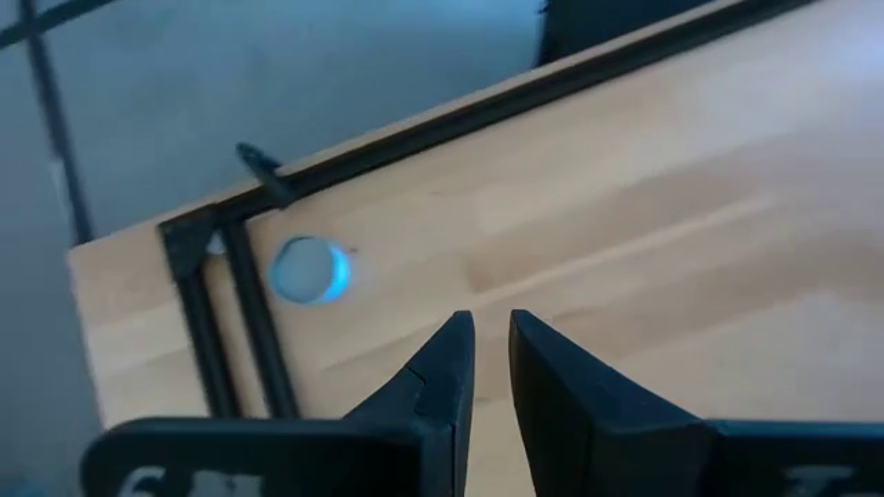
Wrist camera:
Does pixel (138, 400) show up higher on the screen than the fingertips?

no

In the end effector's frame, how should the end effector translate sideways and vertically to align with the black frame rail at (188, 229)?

left by 259 mm; down by 69 mm

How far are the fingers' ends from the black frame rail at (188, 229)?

411 mm

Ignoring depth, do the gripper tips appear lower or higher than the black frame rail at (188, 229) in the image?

lower

